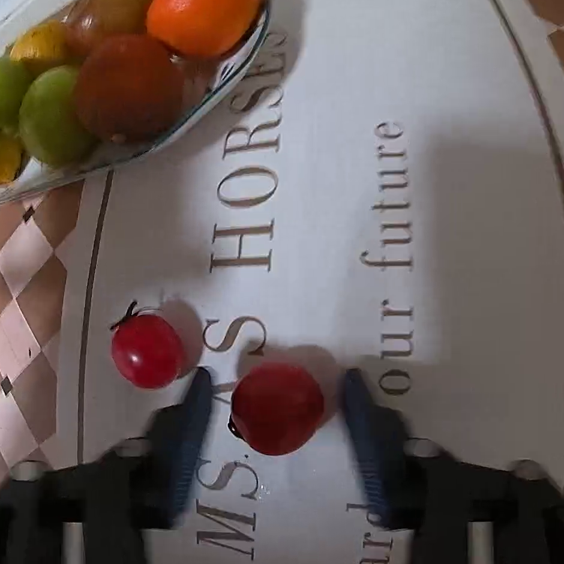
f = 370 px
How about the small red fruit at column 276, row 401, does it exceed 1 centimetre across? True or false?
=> true
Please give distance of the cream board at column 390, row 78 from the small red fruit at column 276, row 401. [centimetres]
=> 14.6 centimetres
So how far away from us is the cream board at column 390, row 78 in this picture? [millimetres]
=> 147 millimetres
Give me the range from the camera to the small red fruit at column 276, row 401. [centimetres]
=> 11.3 centimetres
